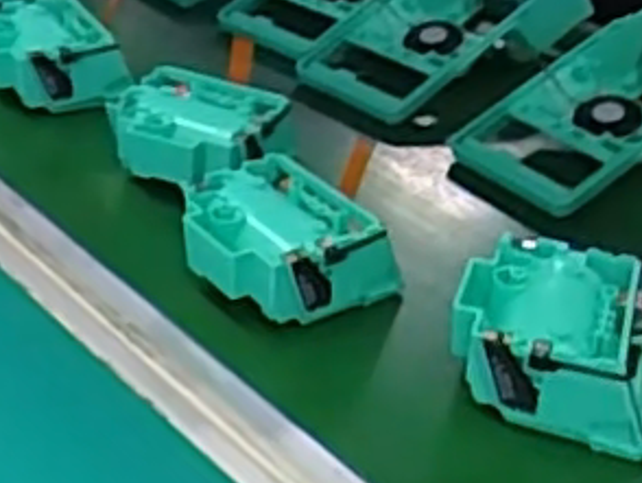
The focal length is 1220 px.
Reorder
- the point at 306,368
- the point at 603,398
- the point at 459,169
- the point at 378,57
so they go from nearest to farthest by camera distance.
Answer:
the point at 603,398, the point at 306,368, the point at 459,169, the point at 378,57

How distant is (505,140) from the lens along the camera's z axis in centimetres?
67.5

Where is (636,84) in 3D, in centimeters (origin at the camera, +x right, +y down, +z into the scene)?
(18.6, -9.3, 73.3)

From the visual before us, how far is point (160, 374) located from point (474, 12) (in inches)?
17.11

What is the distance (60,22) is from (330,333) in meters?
0.28

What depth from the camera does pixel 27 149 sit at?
0.65 m

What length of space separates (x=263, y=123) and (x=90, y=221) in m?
0.11

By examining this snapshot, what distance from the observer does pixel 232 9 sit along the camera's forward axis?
77.7cm

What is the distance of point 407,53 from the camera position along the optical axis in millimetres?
726

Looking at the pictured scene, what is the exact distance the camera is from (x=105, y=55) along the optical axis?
660 mm

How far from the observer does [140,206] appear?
0.62 metres

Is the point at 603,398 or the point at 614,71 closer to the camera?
the point at 603,398

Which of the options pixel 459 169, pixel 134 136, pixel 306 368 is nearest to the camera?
pixel 306 368

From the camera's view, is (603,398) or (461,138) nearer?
(603,398)

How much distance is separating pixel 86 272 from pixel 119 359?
0.205 feet

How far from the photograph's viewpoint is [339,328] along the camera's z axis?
20.42 inches

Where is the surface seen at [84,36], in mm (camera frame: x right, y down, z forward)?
(-131, -114, 666)

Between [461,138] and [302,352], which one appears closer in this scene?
[302,352]

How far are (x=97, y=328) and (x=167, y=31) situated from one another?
0.36 meters

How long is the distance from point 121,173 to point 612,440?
0.30 meters

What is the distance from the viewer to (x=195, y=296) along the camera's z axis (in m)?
0.53

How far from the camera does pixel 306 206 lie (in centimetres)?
52.9

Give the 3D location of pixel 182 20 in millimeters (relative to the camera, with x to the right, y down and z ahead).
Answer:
(-93, -148, 809)
